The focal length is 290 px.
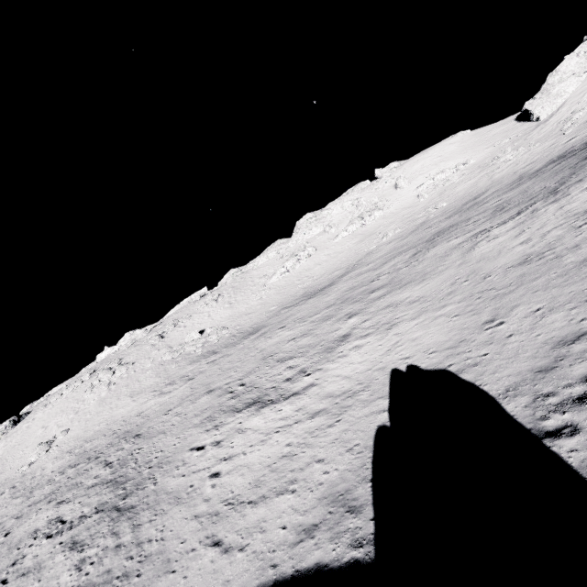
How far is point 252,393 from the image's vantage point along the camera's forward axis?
2075 cm

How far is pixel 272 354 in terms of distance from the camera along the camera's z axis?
84.4 ft

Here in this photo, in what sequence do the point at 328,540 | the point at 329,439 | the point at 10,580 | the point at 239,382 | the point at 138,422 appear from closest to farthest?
the point at 328,540 < the point at 329,439 < the point at 10,580 < the point at 239,382 < the point at 138,422

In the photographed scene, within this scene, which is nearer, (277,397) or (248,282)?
(277,397)

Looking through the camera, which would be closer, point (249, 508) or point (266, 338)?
point (249, 508)

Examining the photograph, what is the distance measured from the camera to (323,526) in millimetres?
9055

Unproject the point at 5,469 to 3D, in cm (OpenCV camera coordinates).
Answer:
(-3389, 2070, 3459)

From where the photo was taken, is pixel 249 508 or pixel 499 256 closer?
pixel 249 508

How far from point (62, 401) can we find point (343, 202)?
227ft

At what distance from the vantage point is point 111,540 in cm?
1345

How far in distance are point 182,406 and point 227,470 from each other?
12.4 metres

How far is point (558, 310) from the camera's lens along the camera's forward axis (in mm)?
11156

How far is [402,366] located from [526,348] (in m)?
5.23

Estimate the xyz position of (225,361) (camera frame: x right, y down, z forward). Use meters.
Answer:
(-7.34, 7.34, 31.53)

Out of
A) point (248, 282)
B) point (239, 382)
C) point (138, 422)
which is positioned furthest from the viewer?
point (248, 282)

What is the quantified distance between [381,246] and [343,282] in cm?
1338

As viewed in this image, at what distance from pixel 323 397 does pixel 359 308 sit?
1029 cm

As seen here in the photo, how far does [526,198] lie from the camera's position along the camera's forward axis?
76.2 ft

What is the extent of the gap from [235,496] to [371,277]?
23.4m

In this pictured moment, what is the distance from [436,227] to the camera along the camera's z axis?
36.6 m

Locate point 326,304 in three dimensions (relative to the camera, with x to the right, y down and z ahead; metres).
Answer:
(3.42, 1.20, 30.83)

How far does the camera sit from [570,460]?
684 cm

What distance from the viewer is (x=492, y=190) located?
36875 mm
